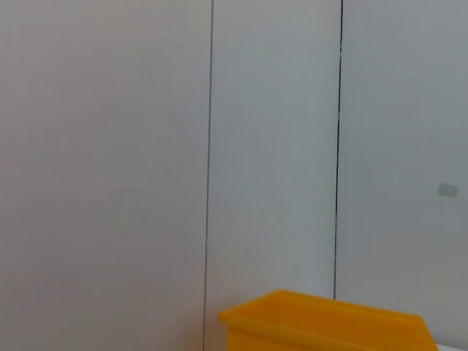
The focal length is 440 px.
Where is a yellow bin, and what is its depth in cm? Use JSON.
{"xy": [322, 322], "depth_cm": 54.7}
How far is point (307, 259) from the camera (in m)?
0.792
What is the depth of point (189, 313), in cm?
54.0
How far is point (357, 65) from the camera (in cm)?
86.5
